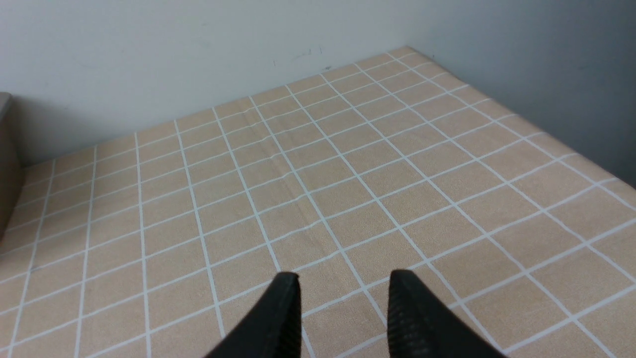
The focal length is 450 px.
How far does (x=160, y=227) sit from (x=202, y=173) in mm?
78

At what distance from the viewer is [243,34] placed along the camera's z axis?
537 mm

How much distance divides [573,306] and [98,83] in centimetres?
51.1

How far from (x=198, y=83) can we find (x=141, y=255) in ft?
0.844

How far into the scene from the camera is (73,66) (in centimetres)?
49.8

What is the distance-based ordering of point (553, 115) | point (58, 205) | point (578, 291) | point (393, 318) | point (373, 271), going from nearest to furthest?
point (393, 318) < point (578, 291) < point (373, 271) < point (58, 205) < point (553, 115)

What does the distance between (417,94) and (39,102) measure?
1.385ft

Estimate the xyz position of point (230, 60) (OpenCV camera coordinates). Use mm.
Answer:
(-118, -153, 549)

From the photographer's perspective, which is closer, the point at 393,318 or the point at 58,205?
the point at 393,318

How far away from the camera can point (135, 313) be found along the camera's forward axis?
321 mm

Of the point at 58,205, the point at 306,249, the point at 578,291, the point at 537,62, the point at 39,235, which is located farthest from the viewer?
the point at 537,62

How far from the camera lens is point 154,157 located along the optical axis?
49.6 cm

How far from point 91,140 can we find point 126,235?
212 mm

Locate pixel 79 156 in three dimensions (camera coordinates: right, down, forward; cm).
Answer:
(-29.1, -3.6, 53.0)

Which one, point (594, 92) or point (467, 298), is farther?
point (594, 92)

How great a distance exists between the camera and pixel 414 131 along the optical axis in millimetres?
442

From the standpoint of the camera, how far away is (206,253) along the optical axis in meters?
0.356

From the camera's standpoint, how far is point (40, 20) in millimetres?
465

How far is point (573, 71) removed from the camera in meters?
0.736

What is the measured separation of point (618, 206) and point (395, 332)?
0.285 meters

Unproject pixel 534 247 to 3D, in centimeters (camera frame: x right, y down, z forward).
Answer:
(13.9, 4.1, 30.4)

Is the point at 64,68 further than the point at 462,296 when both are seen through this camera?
Yes

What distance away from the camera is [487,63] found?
2.208 ft
